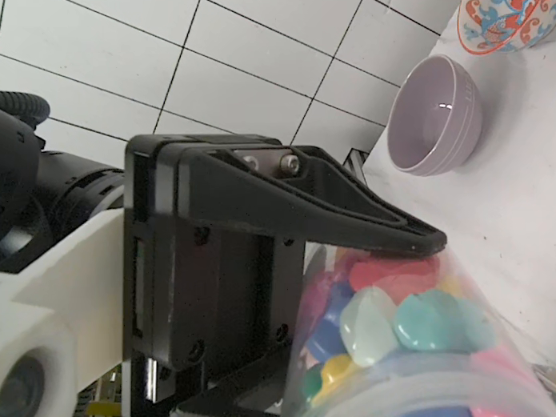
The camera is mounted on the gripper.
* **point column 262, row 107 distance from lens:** 72.8 cm
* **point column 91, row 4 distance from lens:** 63.9 cm
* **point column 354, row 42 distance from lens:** 68.4 cm
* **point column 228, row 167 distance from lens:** 17.9 cm
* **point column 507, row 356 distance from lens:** 10.6 cm
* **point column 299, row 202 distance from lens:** 17.4 cm
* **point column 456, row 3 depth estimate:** 66.3 cm
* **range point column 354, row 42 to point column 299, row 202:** 55.3 cm
